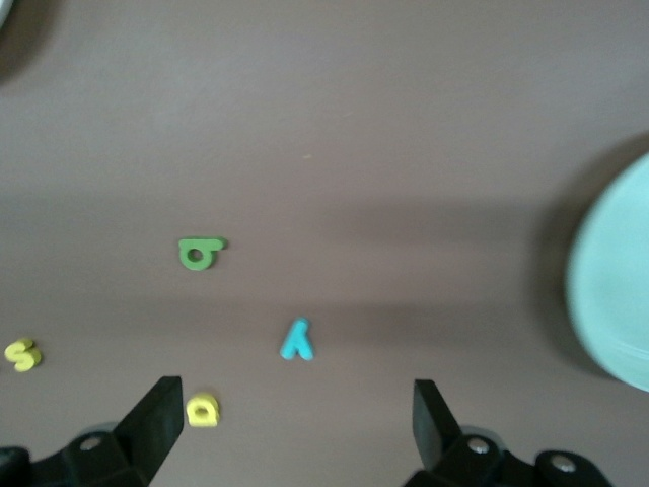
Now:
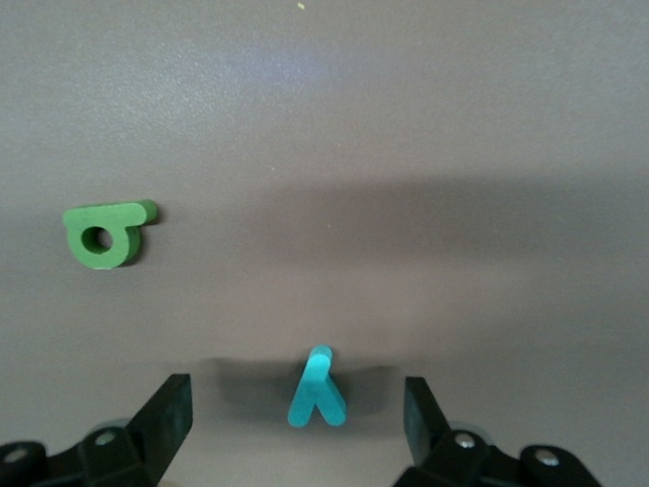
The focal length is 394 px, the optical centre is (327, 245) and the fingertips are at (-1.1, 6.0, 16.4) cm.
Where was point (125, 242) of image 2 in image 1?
[209, 258]
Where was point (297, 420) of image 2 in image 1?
[286, 355]
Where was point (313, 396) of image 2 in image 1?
[296, 343]
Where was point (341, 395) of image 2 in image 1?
[311, 343]
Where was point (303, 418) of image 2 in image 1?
[290, 355]
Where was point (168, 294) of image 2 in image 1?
[227, 285]
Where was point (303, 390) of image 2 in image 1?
[291, 339]
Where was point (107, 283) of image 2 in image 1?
[197, 277]
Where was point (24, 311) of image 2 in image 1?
[150, 289]
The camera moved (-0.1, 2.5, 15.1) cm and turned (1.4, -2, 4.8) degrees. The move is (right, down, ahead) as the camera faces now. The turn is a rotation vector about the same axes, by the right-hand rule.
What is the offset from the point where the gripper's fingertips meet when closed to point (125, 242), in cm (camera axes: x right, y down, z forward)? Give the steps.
Match in image 1: (209, 258)
Lens distortion: small
With the camera's turn undone = (209, 258) rotated by (-1.4, 2, -4.8) degrees = (226, 277)
Shift in x = 226 − 125 = 101 px
Pixels from centre = 226 − 327 = -101 px
Depth = (focal length × move right − pixels from centre × move ahead) / shift = (394 × (-0.1) − (-101) × 15.1) / 101 = (-39.4 − (-1525.1)) / 101 = 1485.7 / 101 = 14.7 cm
Right of the camera = (x − centre x) × depth / focal length = (125 − 327) × 14.7 / 394 = -7.5 cm
Down from the camera = (y − centre y) × depth / focal length = (242 − 245) × 14.7 / 394 = -0.1 cm
Offset = (right, down, depth) − fingertips = (-7.5, -0.1, 14.7) − (-1.1, 6.0, 16.4) = (-6.4, -6.1, -1.7) cm
Between the fingers? no
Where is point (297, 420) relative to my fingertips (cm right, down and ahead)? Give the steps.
Match in image 1: (286, 355)
Lens distortion: small
With the camera's turn undone = (286, 355) rotated by (-1.4, 2, -4.8) degrees = (309, 368)
Shift in y = 368 − 420 = -52 px
Pixels from centre = 368 − 245 = 123 px
Depth = (focal length × move down − pixels from centre × move ahead) / shift = (394 × 2.5 − 123 × 15.1) / (-52) = (985 − 1857.3) / (-52) = -872.3 / (-52) = 16.8 cm
Right of the camera = (x − centre x) × depth / focal length = (297 − 327) × 16.8 / 394 = -1.3 cm
Down from the camera = (y − centre y) × depth / focal length = (420 − 245) × 16.8 / 394 = 7.5 cm
Offset = (right, down, depth) − fingertips = (-1.3, 7.5, 16.8) − (-1.1, 6.0, 16.4) = (-0.2, 1.5, 0.4) cm
Between the fingers? maybe
